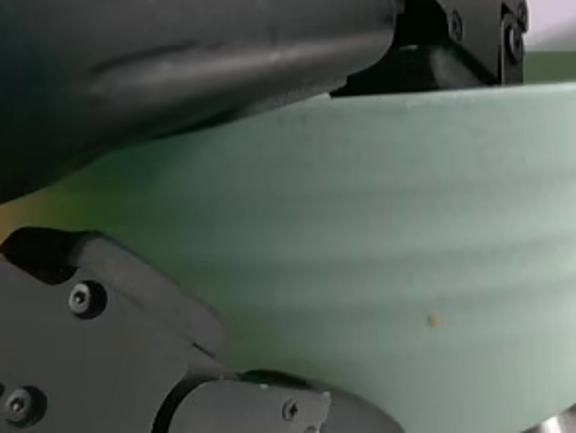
range to the bowl located at (437, 265): 145 millimetres.
true distance the point at (48, 53) to the bowl located at (437, 265): 84 millimetres.
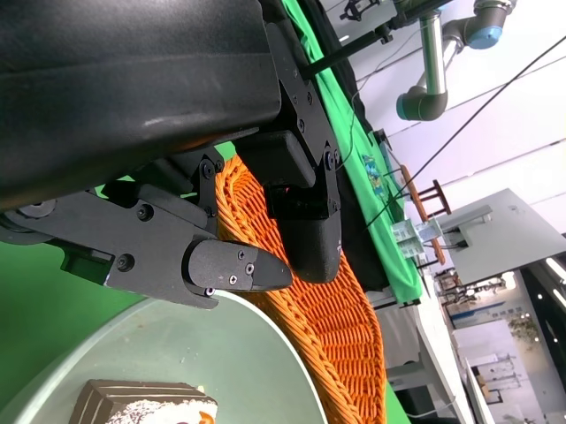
range to the basket located at (332, 331): 432 millimetres.
true distance the point at (277, 406) to the point at (432, 94): 1315 millimetres.
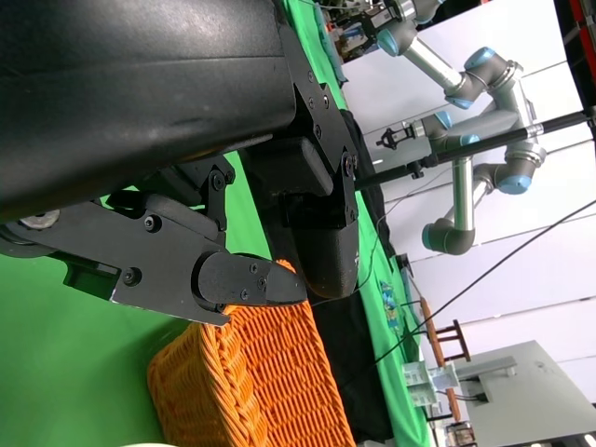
range to the basket located at (250, 391): 364 millimetres.
true distance the point at (214, 372) to the point at (162, 364): 63 millimetres.
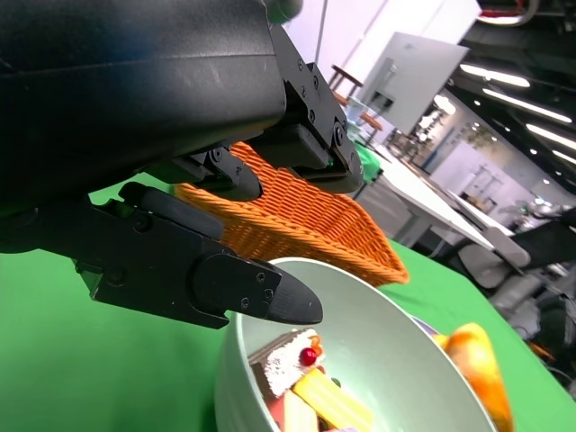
range to the point at (43, 395): 196 millimetres.
true distance the point at (43, 395) to the bowl located at (396, 334): 264 millimetres.
